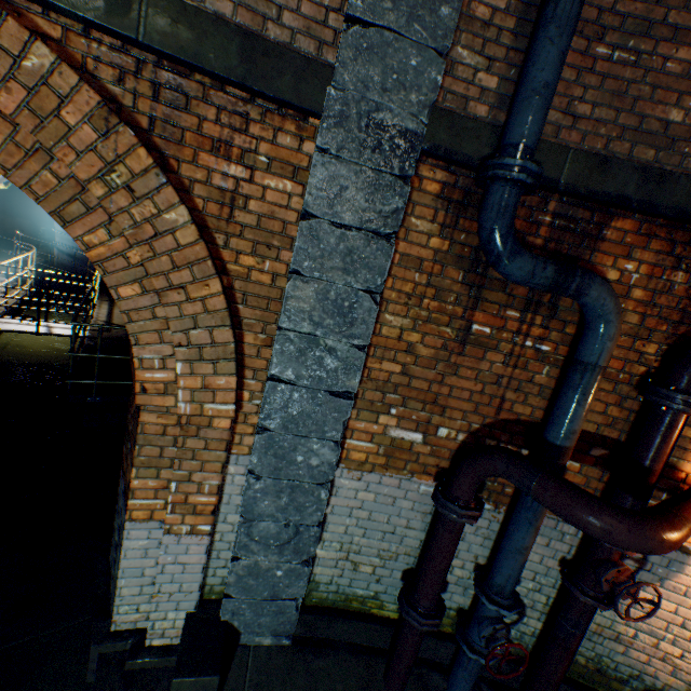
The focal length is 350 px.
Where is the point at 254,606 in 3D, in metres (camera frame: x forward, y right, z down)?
(2.93, -0.77, 2.21)

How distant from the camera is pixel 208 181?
2.24m

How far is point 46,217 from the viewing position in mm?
23938

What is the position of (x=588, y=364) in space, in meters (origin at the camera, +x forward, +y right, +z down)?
(2.41, 1.70, 0.13)

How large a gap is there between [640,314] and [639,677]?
3.18 m

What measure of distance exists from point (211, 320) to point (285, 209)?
91cm

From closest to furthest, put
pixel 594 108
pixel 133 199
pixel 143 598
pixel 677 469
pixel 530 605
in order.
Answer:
pixel 133 199
pixel 594 108
pixel 677 469
pixel 143 598
pixel 530 605

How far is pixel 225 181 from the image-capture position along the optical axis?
226 centimetres

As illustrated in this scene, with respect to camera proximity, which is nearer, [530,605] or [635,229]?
[635,229]

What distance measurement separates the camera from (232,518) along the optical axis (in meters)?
2.91

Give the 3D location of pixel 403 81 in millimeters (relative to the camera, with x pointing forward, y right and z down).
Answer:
(2158, 361, -1649)

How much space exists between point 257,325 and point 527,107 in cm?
219

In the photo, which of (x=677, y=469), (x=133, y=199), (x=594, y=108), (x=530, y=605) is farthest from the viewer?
(x=530, y=605)

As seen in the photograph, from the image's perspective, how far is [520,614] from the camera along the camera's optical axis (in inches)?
125

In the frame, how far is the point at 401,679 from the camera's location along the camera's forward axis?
2.95 m

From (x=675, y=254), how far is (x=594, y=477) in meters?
1.84

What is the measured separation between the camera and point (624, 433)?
9.14 ft

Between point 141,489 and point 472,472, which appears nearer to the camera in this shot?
point 472,472

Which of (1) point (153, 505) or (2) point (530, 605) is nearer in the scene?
(1) point (153, 505)

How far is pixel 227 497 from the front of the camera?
285 cm

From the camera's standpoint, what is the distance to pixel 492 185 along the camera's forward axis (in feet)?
7.03

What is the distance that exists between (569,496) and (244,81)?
10.2 feet

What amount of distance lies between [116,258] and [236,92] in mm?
1292
